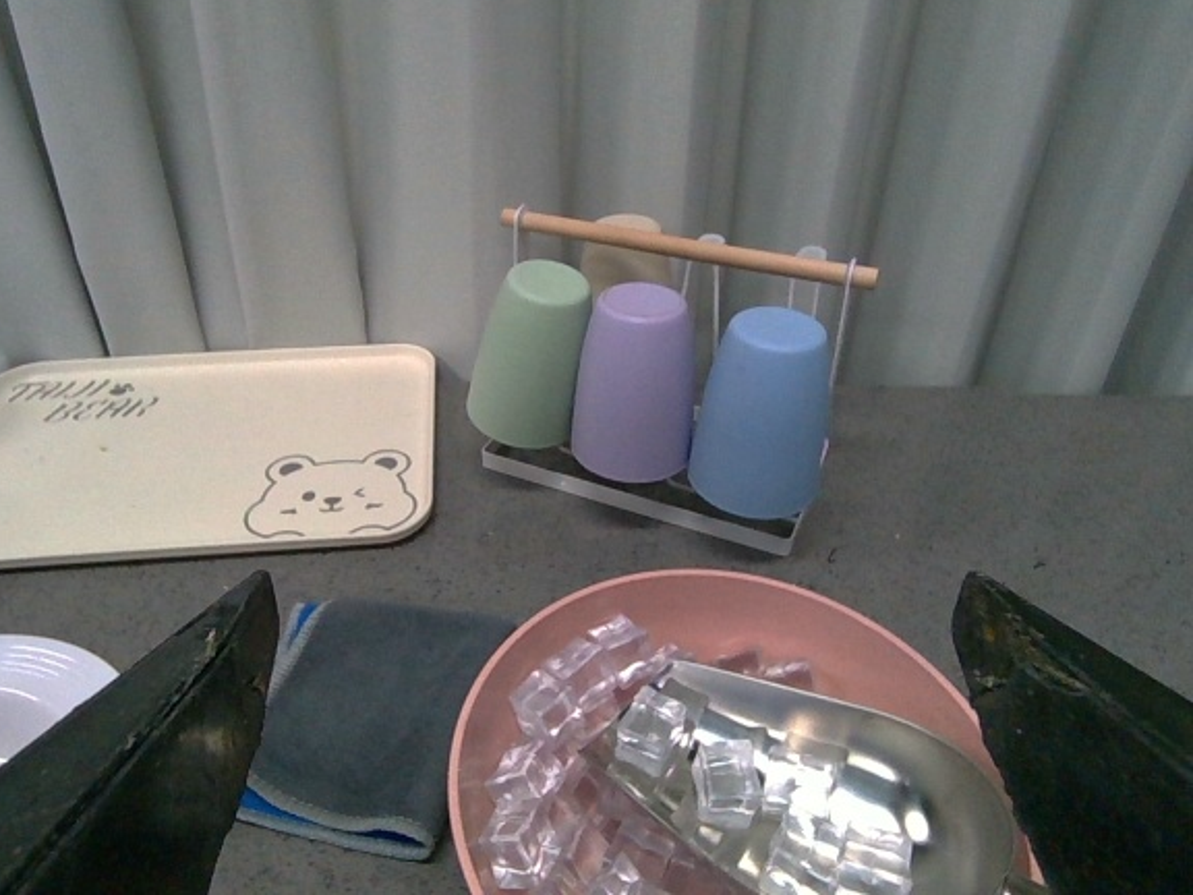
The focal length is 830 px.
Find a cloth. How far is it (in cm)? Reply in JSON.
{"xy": [371, 676], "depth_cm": 43.2}
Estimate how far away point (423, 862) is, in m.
0.360
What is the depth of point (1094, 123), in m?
0.633
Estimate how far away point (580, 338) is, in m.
0.505
